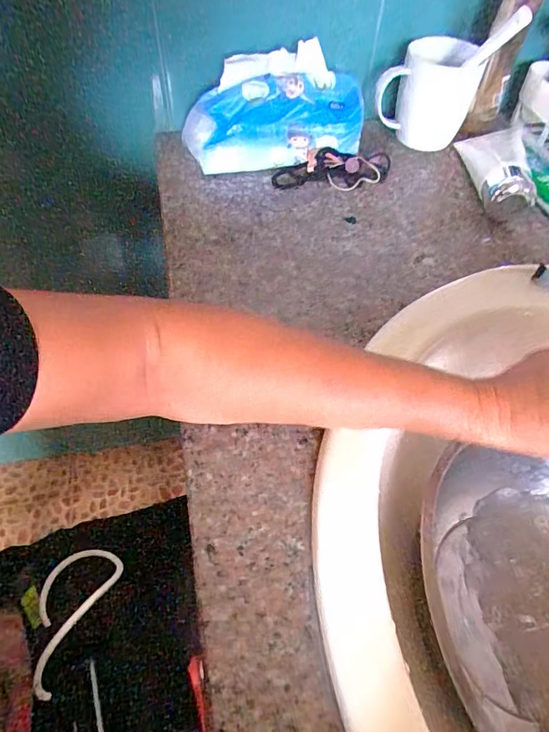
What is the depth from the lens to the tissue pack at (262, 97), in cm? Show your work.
Opposite edges: (181, 134), (363, 97)
True size across the view ≈ 20.9 cm
Size in the image = √((363 - 181)² + (134 - 97)²) = 186 px
Focal length ≈ 460 px
Depth = focal length · true size / size in the image = 460 · 20.9 / 186 = 51.7 cm
